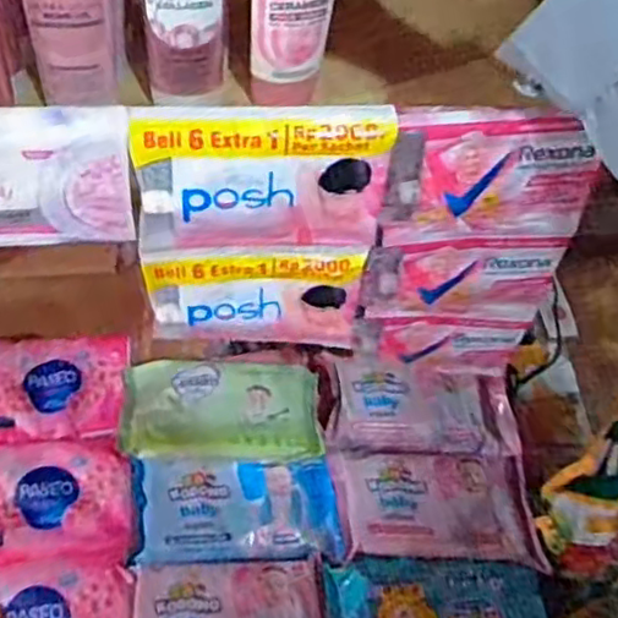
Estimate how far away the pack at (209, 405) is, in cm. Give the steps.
Edges: (122, 407), (318, 412)
True span: about 18.3 cm
Apparent span = sqrt((318 - 122)^2 + (412 - 407)^2) = 196 px
Focal length: about 750 px
Distance = focal length * true span / apparent span = 750 * 18.3 / 196 = 70.0 cm
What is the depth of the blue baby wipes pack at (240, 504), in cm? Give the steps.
Edges: (136, 512), (338, 507)
True span: about 18.1 cm
Apparent span = sqrt((338 - 136)^2 + (512 - 507)^2) = 202 px
Distance = focal length * true span / apparent span = 750 * 18.1 / 202 = 67.2 cm
